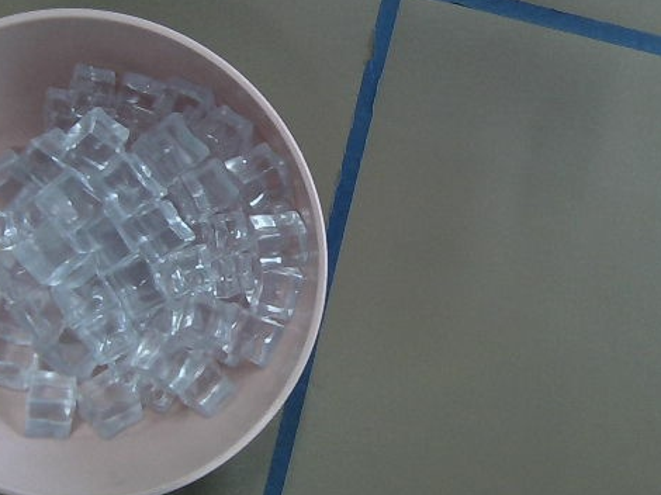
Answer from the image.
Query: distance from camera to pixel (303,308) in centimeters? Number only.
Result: 30
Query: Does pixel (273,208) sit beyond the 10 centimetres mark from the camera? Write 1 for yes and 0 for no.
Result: 1
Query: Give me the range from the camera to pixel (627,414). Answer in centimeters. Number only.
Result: 36
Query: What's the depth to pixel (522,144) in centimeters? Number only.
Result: 35
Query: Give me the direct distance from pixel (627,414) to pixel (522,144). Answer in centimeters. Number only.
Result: 17
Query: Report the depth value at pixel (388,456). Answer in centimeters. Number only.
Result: 37
